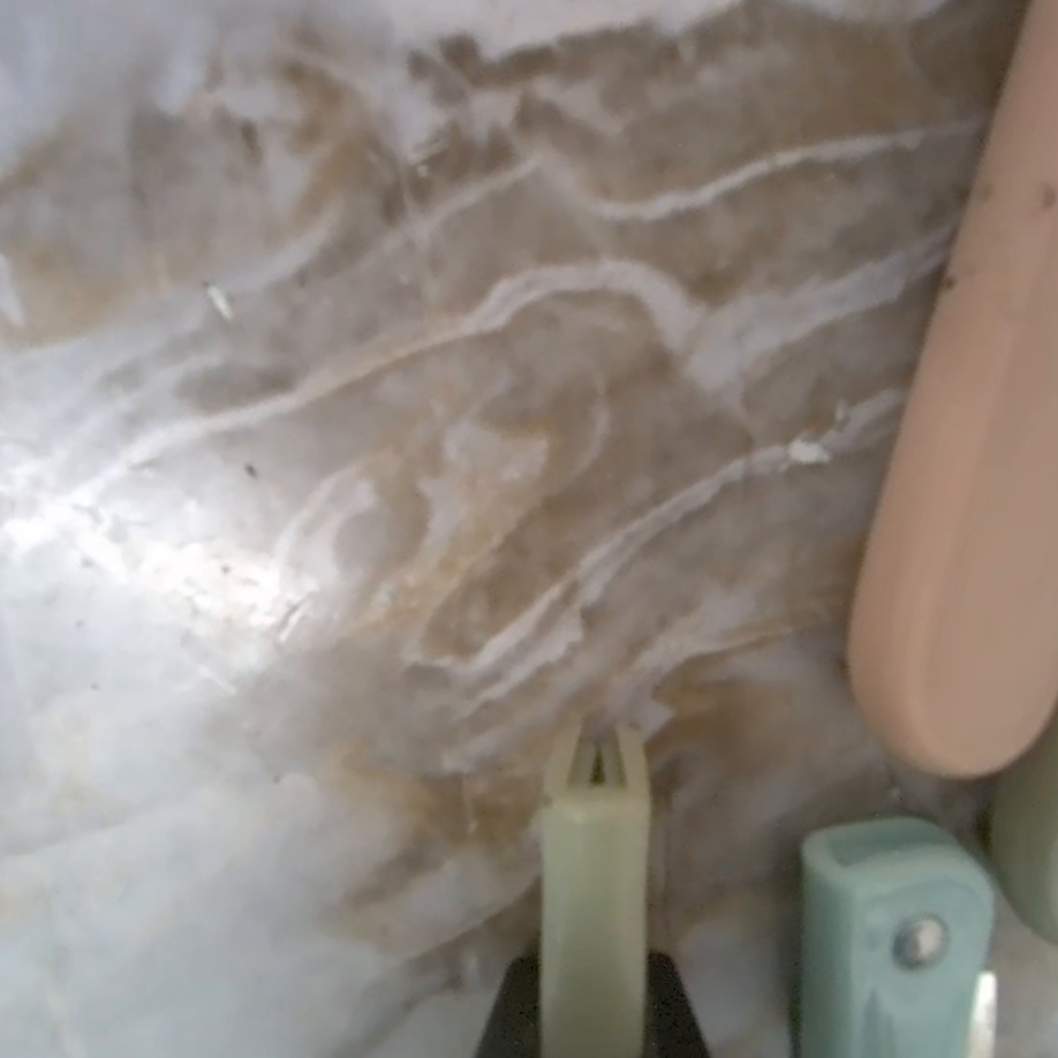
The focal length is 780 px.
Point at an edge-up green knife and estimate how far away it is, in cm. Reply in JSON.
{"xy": [584, 889], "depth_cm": 7.2}
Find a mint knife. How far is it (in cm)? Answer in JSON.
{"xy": [876, 1009], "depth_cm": 9.1}
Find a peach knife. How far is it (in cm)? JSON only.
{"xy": [1048, 346], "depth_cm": 7.4}
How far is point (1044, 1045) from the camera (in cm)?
10.7
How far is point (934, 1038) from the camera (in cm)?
9.3
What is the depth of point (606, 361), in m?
0.079
